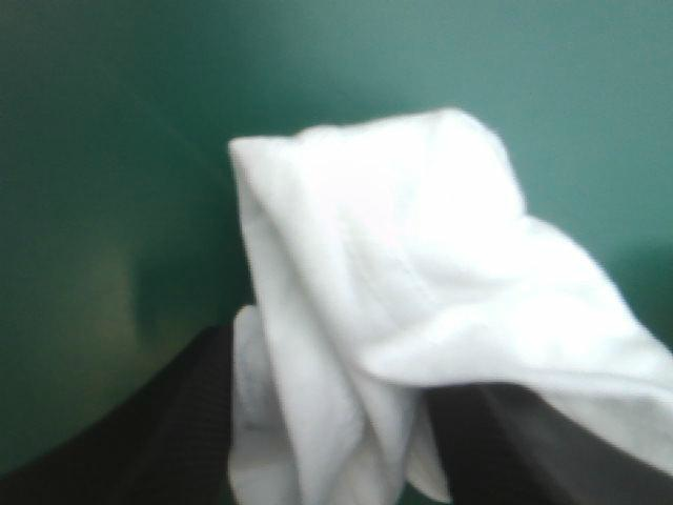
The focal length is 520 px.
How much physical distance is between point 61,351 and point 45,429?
0.023 m

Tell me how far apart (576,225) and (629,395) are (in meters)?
0.042

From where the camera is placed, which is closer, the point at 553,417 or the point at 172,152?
the point at 553,417

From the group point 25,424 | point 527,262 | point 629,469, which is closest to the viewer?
point 629,469

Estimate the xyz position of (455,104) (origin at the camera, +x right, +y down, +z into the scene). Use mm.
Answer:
(28, -28, 119)

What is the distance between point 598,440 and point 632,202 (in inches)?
2.72

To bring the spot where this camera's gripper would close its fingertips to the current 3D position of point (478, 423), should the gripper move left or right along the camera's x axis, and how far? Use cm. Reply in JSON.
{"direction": "right", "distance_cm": 2.3}

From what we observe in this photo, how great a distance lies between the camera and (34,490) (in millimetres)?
60

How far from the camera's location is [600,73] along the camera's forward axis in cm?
11.7

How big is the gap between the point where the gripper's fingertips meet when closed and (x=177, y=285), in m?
0.045

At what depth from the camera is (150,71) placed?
0.120 m

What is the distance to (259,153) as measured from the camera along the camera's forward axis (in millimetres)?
98

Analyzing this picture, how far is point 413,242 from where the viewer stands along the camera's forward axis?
9.8cm

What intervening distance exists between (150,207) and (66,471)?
0.072m

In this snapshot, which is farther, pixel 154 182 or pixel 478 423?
pixel 154 182

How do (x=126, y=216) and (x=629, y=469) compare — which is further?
(x=126, y=216)

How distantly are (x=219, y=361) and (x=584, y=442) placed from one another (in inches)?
2.53

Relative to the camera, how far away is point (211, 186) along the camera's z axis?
0.411 ft

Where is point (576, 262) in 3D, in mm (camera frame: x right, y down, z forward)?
(49, 7, 106)

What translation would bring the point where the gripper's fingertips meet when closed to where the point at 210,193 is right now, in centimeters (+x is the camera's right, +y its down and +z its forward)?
(-3.1, -4.0, 0.6)

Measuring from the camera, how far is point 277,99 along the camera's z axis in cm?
12.0

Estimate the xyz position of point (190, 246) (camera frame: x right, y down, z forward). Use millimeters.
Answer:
(-35, 5, 129)

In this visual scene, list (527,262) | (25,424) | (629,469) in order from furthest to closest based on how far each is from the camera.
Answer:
(25,424), (527,262), (629,469)

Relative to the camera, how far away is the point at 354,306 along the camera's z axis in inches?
3.82

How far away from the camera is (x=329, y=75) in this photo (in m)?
0.119

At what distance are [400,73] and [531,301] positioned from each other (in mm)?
57
